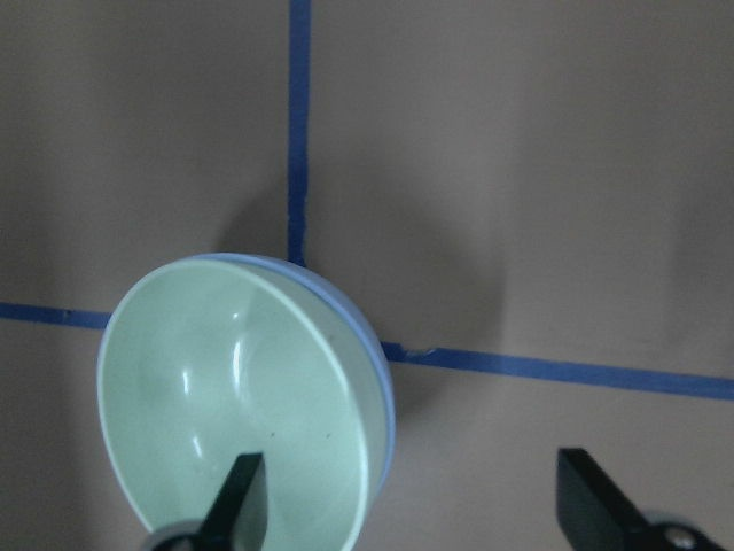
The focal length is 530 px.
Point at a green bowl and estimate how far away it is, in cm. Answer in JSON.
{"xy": [227, 361], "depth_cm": 27.0}
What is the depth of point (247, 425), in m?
0.270
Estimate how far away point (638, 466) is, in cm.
24.2
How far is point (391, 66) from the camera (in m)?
0.229
